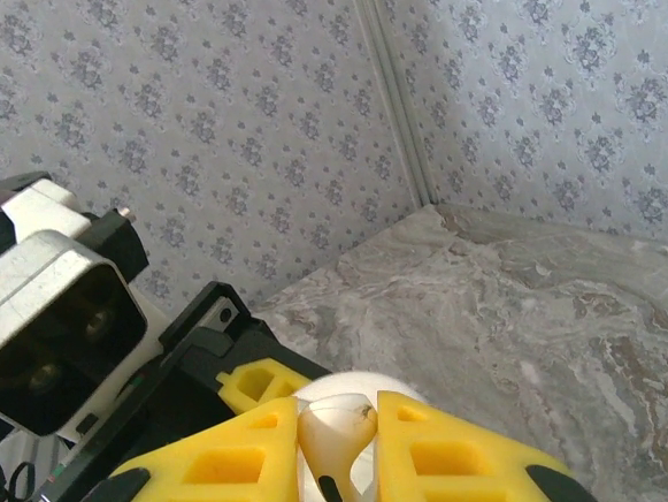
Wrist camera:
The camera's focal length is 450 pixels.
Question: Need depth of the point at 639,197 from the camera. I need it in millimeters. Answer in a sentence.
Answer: In camera coordinates, the point at 639,197 has a depth of 556 mm.

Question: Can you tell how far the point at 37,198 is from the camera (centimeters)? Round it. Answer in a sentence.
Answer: The point at 37,198 has a depth from the camera of 14 cm.

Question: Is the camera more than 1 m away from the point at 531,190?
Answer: No

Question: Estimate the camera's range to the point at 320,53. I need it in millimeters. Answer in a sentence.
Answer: The point at 320,53 has a depth from the camera of 774 mm.

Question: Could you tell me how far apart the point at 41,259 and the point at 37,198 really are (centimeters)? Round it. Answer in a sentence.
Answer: A string stretched from the point at 41,259 to the point at 37,198 would measure 4 cm.

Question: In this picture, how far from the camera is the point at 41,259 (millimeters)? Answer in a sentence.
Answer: The z-distance from the camera to the point at 41,259 is 111 mm.

